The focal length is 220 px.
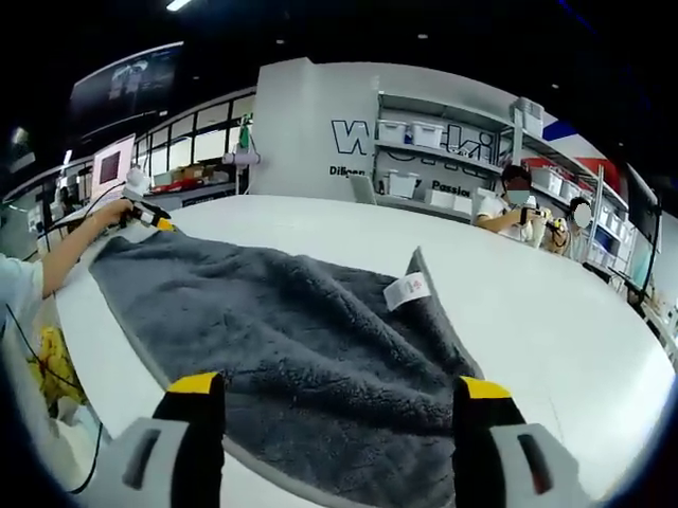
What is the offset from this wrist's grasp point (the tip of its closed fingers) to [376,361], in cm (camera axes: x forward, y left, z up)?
(5.5, -2.1, -2.4)

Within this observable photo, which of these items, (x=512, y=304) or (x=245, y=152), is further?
(x=245, y=152)

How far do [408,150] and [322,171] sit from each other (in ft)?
3.586

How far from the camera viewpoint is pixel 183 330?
18.3 cm

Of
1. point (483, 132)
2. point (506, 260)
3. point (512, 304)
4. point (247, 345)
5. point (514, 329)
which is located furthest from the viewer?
point (483, 132)

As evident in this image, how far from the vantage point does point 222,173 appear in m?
2.278

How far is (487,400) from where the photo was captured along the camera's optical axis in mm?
67

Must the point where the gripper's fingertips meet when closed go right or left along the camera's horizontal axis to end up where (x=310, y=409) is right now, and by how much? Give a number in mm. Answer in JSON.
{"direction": "left", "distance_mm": 31}

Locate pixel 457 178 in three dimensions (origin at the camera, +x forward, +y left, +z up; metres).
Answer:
(2.249, -1.417, 1.135)

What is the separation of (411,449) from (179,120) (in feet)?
18.635

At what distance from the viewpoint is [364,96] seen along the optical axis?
2.075m

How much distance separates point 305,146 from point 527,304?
2822 mm

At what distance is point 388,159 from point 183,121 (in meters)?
4.327

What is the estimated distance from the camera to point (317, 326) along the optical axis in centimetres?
21.8

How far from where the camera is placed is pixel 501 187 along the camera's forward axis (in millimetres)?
2043

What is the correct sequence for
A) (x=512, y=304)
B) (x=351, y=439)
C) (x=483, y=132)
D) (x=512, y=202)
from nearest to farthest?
(x=351, y=439)
(x=512, y=304)
(x=512, y=202)
(x=483, y=132)

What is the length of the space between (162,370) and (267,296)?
14.9 cm

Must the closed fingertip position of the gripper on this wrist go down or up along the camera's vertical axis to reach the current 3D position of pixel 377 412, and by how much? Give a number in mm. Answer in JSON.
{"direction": "down", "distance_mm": 39}

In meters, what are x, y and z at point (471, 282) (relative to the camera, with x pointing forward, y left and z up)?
(0.363, -0.246, -0.019)

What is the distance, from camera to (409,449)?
10.9 cm

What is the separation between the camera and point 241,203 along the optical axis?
0.920 metres

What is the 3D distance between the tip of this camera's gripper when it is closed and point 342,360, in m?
0.058

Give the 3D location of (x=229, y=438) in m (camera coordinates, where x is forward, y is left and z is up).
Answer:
(0.104, 0.075, -0.113)

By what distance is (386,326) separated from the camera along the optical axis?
0.202 metres

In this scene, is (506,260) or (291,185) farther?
(291,185)

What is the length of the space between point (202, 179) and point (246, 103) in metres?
1.789

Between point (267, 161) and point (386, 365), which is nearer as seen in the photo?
point (386, 365)
